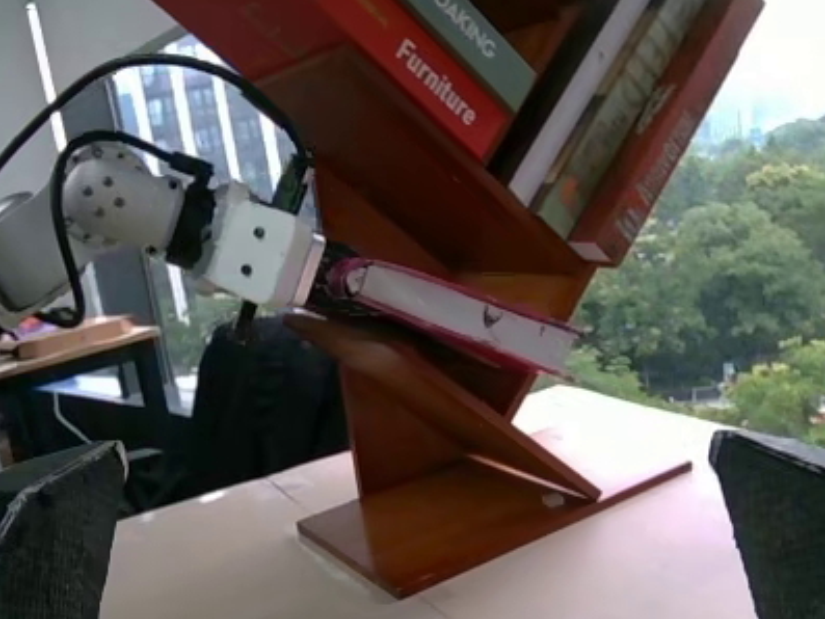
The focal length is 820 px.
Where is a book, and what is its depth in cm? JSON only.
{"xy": [605, 233], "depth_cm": 49.9}
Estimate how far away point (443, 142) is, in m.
0.469
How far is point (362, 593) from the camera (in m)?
0.517
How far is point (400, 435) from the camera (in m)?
0.651
